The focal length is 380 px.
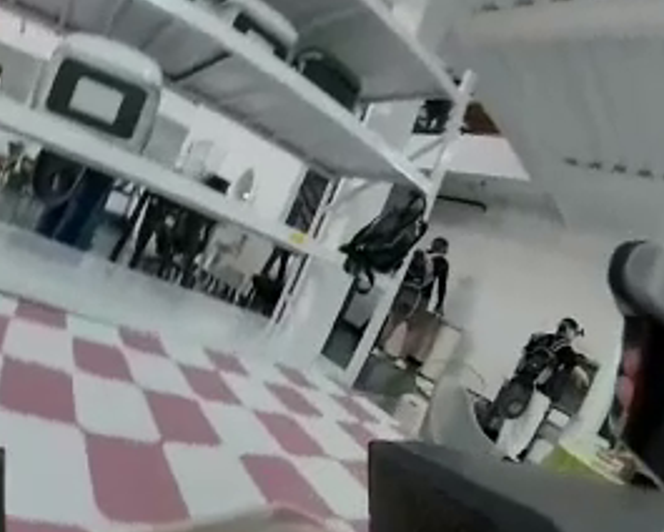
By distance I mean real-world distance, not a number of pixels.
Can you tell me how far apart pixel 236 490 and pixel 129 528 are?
116mm

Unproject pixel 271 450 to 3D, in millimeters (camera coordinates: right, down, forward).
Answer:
(-57, 205, 395)

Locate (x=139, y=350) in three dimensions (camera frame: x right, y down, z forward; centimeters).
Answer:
(-26.0, 12.0, 46.6)

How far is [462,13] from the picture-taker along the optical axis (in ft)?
8.99

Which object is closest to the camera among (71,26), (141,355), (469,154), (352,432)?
(141,355)

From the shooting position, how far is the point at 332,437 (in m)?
0.51

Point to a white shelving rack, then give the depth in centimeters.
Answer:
[63, 124], 77.4 centimeters

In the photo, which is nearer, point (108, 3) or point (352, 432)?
point (352, 432)

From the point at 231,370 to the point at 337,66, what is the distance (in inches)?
54.05

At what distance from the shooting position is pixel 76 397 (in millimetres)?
284

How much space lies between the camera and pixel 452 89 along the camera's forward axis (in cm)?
184.9

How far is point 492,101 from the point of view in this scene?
3.44 m

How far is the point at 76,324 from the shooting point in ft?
1.40

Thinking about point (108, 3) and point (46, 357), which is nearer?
point (46, 357)

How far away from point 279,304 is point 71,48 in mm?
1790

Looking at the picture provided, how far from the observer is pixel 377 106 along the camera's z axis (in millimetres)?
2379

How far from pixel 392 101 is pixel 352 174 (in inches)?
19.80

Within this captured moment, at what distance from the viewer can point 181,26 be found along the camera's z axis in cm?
102.9
